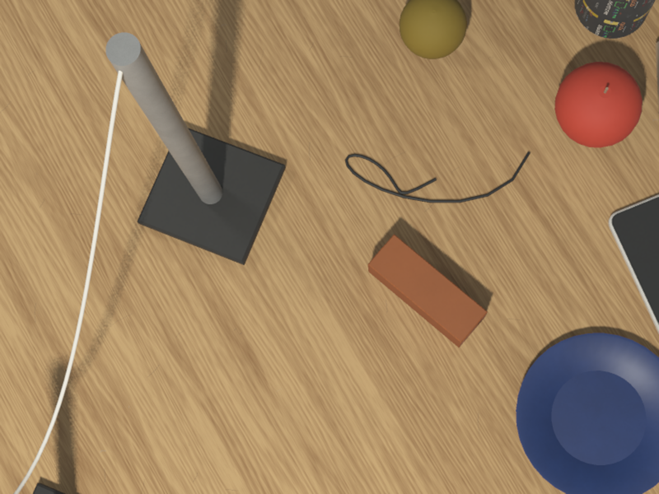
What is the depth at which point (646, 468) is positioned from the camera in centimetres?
110.2

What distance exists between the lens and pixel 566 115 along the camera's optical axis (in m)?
1.129

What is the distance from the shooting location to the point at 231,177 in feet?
3.859

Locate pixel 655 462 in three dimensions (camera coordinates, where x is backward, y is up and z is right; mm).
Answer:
(-1103, -199, 301)

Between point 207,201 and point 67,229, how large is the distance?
0.485ft

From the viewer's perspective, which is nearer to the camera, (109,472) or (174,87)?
(109,472)

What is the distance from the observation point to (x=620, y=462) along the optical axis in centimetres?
111.2

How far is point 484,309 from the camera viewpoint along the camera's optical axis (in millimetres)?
1152

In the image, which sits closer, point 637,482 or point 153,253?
point 637,482

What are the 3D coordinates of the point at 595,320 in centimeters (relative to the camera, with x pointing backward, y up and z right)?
(-114.4, -7.1, 25.4)

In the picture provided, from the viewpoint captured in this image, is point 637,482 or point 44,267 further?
point 44,267

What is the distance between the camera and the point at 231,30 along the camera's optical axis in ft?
4.013

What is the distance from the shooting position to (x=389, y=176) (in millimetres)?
1180

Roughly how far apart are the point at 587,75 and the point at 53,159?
0.533m

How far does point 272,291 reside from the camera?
1.166m

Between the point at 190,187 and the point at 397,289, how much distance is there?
0.756ft

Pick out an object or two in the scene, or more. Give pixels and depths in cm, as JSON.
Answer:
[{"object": "ball", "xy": [432, 27], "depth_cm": 114.5}]

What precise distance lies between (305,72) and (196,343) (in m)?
0.294
